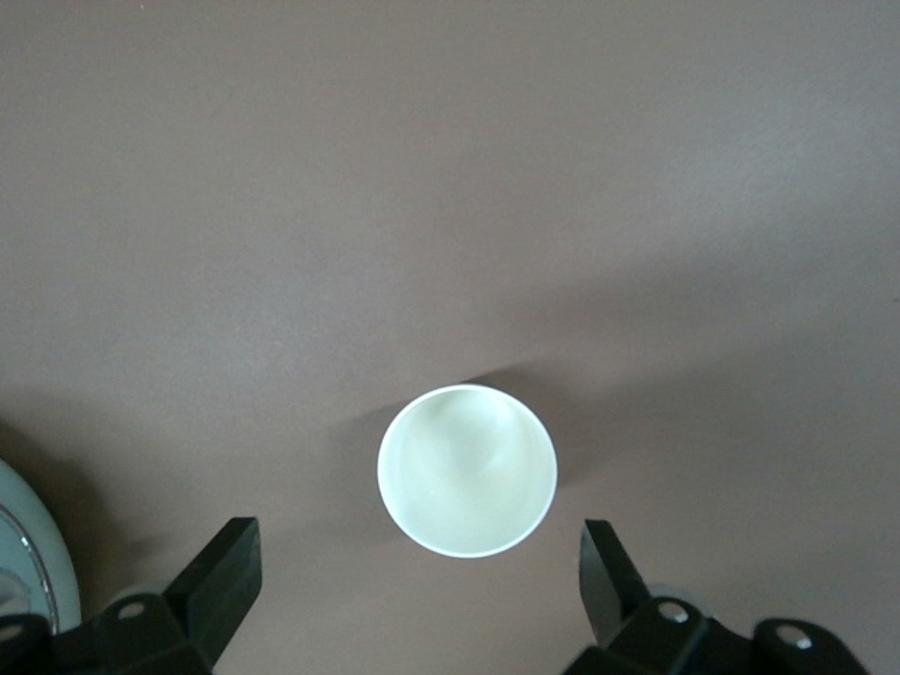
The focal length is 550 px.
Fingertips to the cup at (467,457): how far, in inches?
5.8 inches
